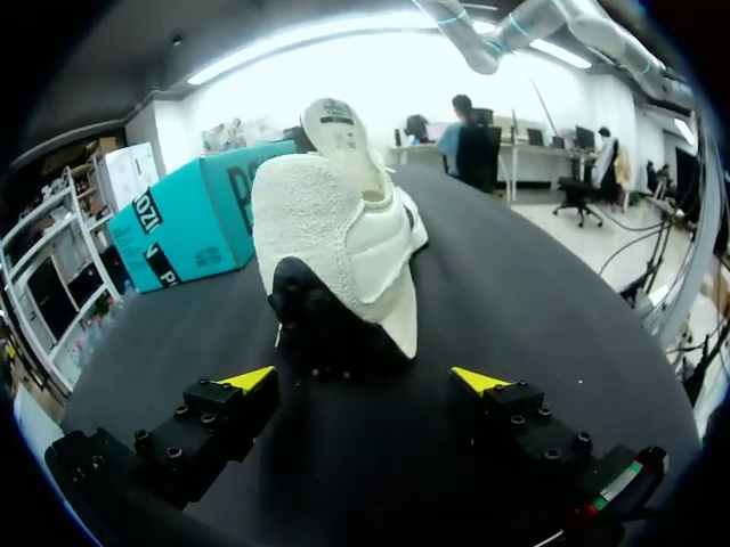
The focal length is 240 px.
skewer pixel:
Not found
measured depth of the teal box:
24 cm
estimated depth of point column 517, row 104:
220 cm
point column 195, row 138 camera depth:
247 cm
